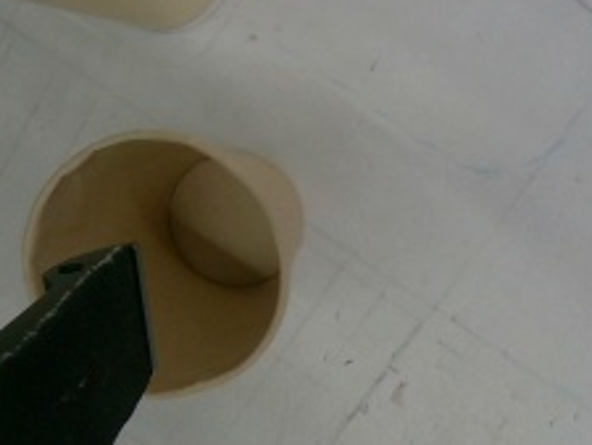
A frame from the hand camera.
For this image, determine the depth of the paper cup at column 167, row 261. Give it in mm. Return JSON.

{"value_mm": 225}

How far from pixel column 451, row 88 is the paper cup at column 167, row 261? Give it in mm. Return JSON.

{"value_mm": 126}

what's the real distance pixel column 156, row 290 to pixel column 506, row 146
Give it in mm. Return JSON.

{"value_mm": 139}

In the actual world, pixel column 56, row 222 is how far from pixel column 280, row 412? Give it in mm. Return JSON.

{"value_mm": 125}

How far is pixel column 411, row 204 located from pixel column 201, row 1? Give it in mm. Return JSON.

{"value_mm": 106}

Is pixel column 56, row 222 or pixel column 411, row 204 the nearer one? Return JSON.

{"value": "pixel column 56, row 222"}

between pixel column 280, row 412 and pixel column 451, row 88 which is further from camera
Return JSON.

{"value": "pixel column 280, row 412"}

